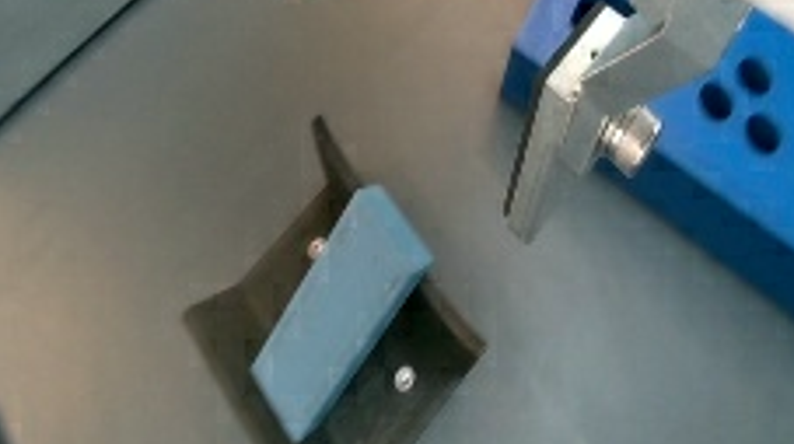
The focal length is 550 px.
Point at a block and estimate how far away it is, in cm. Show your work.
Location: (372, 256)
Edges: (299, 289), (375, 339)
Apparent size = √((375 - 299)² + (339 - 289)²) = 91 px
True size ≈ 4.4 cm
Distance from the camera = focal length · true size / apparent size = 550 · 4.4 / 91 = 26.6 cm
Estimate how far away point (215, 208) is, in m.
0.349
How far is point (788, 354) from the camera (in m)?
0.309
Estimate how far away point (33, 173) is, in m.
0.362
